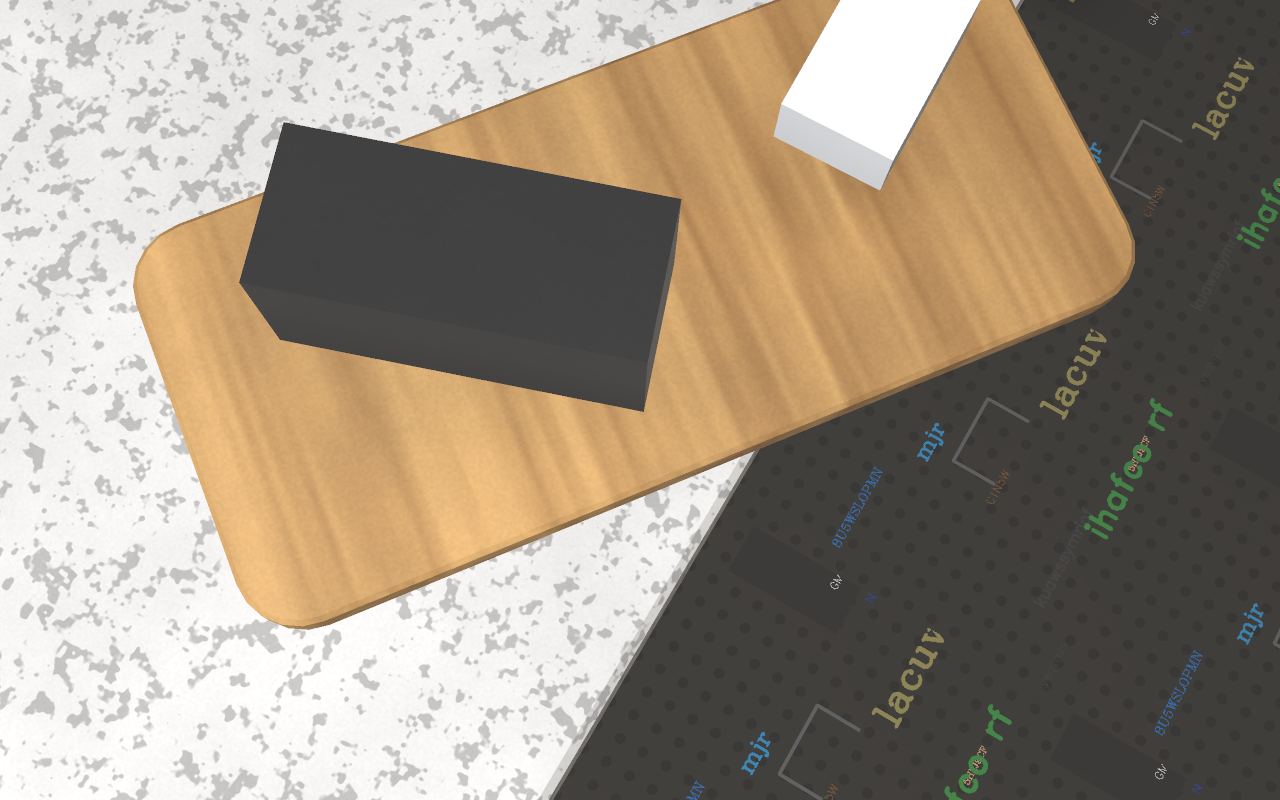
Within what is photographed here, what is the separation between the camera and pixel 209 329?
11.96 inches

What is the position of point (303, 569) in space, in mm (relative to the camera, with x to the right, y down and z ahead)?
(-62, 31, 293)

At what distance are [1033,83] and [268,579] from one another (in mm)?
178

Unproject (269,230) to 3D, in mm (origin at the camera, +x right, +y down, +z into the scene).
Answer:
(-64, -29, 273)

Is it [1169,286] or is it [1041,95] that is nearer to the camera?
[1041,95]

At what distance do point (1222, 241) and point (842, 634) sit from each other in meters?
0.429

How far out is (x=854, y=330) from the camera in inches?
12.04

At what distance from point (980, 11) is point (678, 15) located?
0.346 feet

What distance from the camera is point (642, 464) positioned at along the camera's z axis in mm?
299

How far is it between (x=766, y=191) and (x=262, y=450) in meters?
0.109

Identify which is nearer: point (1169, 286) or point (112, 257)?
point (112, 257)

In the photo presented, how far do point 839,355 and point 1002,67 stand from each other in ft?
0.229

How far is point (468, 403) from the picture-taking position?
0.987 ft

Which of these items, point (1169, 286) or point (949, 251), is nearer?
point (949, 251)

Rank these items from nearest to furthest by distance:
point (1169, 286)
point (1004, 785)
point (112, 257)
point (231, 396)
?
point (231, 396) < point (112, 257) < point (1004, 785) < point (1169, 286)

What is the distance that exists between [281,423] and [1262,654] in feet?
3.321

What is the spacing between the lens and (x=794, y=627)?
1.149 metres

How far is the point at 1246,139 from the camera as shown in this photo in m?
1.250

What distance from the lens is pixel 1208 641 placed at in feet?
3.778

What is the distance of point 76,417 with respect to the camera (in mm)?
379

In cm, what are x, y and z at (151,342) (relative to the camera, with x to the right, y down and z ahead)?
(-9.3, -1.1, 30.4)

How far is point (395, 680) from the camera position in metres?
0.365

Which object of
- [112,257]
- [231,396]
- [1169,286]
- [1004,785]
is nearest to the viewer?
[231,396]
